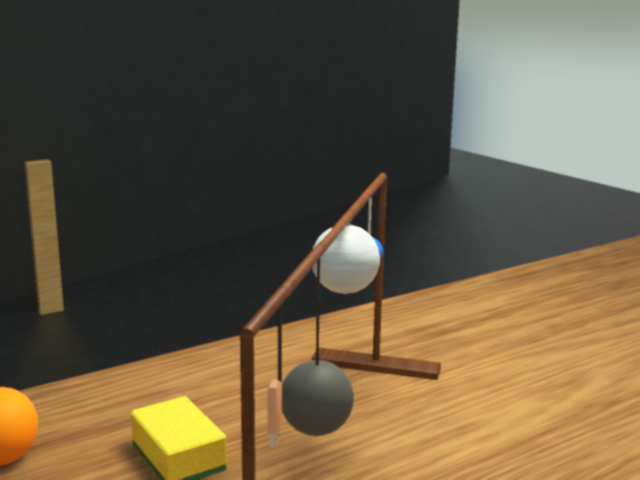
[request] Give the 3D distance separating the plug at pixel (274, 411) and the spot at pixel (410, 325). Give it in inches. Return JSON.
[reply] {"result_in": 23.1}
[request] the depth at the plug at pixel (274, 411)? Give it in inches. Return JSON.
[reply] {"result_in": 23.8}
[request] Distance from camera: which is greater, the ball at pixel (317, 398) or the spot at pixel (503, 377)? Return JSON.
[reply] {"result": "spot at pixel (503, 377)"}
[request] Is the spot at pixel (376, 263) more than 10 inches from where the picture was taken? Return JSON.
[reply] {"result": true}
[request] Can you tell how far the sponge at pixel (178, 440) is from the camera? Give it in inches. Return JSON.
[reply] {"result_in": 31.3}
